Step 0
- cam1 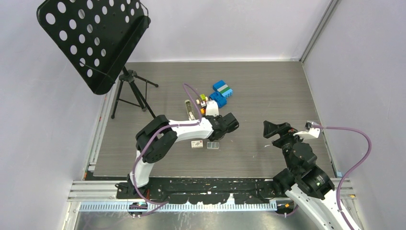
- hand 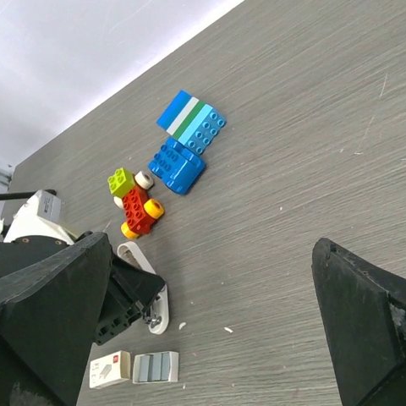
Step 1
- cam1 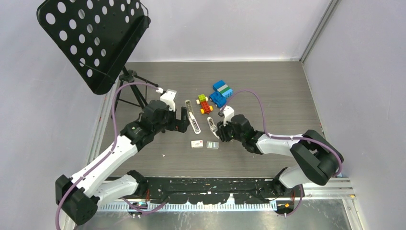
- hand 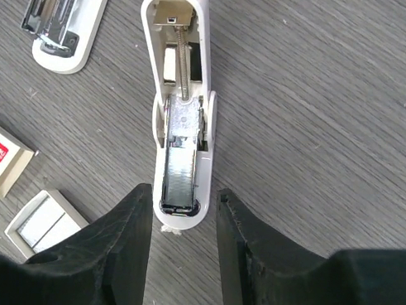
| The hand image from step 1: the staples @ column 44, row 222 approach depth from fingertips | 0.5 cm |
